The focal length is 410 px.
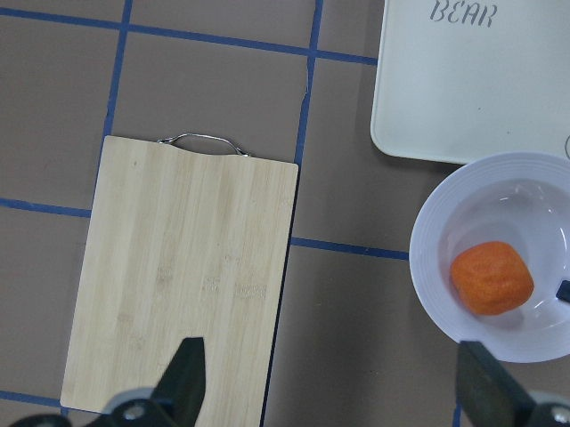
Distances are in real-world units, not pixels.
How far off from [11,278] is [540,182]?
646mm

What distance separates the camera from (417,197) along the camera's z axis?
1.696ft

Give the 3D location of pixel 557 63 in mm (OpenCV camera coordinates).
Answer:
(339, -189, 519)

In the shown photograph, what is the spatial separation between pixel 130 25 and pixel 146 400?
1.734 feet

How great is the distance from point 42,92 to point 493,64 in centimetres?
57.1

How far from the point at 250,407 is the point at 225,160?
305 mm

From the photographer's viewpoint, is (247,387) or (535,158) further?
(247,387)

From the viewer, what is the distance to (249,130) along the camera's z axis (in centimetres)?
51.7

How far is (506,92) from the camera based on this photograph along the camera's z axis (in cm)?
51.8

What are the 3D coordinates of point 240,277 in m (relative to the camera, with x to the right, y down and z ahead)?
(-0.059, 0.079, 0.507)

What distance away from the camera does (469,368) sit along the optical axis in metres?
0.136

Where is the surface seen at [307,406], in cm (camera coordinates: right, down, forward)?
(2.3, 24.0, 50.7)

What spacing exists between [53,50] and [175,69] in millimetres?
156

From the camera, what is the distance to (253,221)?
0.509m

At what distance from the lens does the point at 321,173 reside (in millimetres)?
515

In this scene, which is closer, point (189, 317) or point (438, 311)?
point (438, 311)

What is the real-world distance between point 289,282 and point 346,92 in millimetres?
249

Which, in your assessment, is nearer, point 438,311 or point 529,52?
point 438,311

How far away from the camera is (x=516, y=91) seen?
51.8cm

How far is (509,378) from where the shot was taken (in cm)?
11.9

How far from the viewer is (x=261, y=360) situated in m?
0.504
